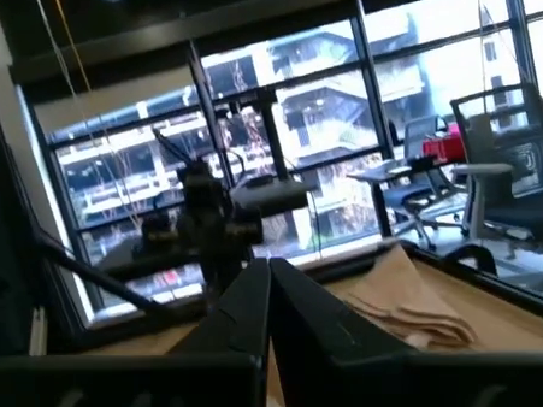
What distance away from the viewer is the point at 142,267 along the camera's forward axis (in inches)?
44.41

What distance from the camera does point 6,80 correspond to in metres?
3.398

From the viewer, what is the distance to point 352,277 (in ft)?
2.547

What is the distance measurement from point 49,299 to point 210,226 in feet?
1.194

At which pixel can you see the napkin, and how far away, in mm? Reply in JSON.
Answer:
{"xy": [408, 295], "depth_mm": 607}

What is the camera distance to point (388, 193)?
343.9 centimetres

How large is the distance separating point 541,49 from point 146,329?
4730mm

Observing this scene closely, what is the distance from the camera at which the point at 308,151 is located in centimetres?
395.0

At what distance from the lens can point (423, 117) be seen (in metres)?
4.034

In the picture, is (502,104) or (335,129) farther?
(335,129)

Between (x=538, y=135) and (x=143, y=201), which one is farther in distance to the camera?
(x=143, y=201)

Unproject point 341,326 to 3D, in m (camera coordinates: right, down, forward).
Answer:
(0.012, 0.021, 0.069)

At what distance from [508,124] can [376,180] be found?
31.66 inches

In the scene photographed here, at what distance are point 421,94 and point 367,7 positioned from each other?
0.993 metres

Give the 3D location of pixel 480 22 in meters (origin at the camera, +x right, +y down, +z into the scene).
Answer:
(2.021, -1.762, 4.021)

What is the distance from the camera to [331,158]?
3.958 metres

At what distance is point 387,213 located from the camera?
126.78 inches

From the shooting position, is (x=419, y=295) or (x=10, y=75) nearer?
(x=419, y=295)
